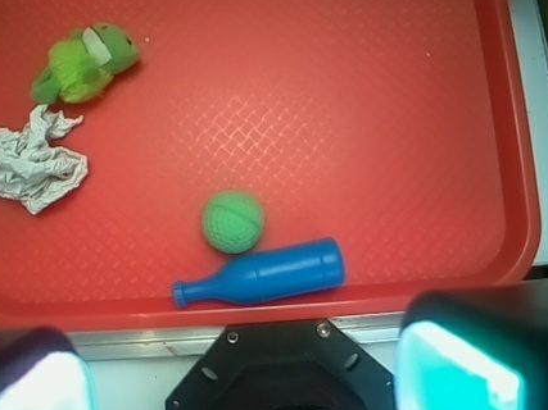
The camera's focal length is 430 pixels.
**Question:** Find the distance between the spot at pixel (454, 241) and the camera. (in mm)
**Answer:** 300

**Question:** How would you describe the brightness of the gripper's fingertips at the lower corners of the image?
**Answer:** The fingertips are brightly lit and appear overexposed.

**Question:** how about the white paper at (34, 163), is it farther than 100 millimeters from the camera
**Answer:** Yes.

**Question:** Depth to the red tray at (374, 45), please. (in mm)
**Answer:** 308

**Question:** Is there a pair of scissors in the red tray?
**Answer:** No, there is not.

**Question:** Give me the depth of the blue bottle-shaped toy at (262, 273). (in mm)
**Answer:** 265

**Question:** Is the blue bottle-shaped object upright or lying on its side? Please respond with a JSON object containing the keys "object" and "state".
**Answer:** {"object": "blue bottle-shaped object", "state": "lying on its side"}

